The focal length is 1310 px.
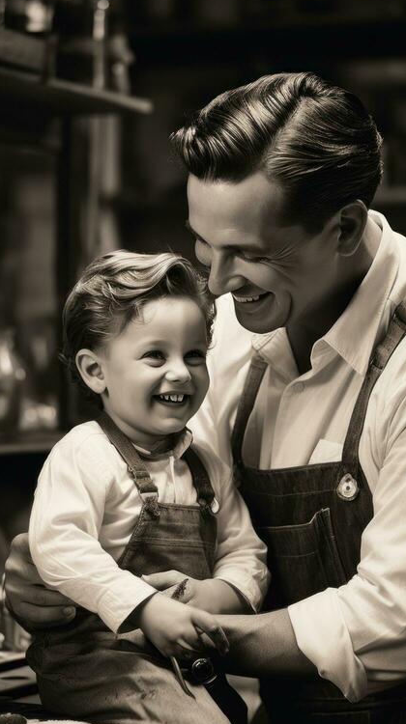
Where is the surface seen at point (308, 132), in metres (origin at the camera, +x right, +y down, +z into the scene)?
(0.14, -0.31, 1.80)

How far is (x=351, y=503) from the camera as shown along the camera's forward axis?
73.4 inches

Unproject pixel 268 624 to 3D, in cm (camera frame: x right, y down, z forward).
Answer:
(9, 35, 172)

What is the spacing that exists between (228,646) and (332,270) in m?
0.57

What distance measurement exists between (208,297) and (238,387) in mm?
251

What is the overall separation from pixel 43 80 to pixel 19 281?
81 centimetres

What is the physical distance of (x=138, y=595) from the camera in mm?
1632

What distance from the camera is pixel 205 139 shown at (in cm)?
181

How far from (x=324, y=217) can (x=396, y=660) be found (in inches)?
24.1

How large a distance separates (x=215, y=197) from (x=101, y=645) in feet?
2.03

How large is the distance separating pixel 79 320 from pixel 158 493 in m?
0.27

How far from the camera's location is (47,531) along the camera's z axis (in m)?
1.67

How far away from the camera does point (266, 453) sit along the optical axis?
203 cm

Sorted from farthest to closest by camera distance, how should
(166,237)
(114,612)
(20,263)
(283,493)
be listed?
(166,237), (20,263), (283,493), (114,612)

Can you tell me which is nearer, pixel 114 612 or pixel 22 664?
pixel 114 612

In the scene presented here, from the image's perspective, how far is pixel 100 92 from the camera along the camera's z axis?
10.0 feet

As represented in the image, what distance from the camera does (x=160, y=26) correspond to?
4853 mm

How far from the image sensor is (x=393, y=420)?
180cm

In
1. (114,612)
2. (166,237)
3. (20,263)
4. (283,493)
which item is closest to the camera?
(114,612)

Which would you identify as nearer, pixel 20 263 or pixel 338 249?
pixel 338 249

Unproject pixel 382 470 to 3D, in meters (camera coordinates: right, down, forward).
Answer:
(0.24, 0.15, 1.76)

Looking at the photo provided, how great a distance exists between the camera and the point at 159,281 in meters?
1.80
